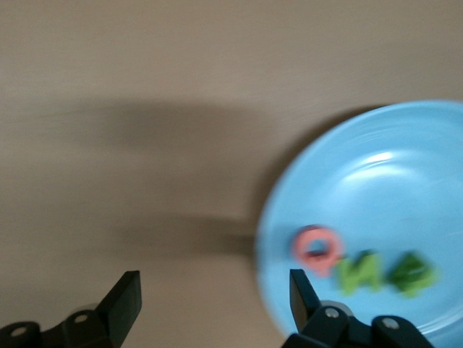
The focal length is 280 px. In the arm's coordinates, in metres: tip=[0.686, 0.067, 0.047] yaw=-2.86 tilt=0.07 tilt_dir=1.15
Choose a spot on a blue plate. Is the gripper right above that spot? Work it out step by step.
Blue plate: pixel (380, 180)
Where the gripper would land: (221, 243)
Gap right in the picture ≈ 0.112 m
Gap up in the picture ≈ 0.049 m
Picture right, in the arm's axes = (cos(yaw), sin(yaw)) = (cos(-2.86), sin(-2.86)) = (-0.961, -0.278)
Picture up, in the arm's axes = (-sin(yaw), cos(yaw)) = (0.278, -0.961)
Move = gap right × picture right + gap up × picture up = 0.112 × (-0.961, -0.278) + 0.049 × (0.278, -0.961) = (-0.094, -0.078) m
Target = tip + move = (0.686, 0.067) + (-0.094, -0.078) = (0.592, -0.011) m
Distance to move = √((-0.094)² + (-0.078)²) = 0.122 m
Lined up (within 0.02 m)? 0.122 ≥ 0.02, so no
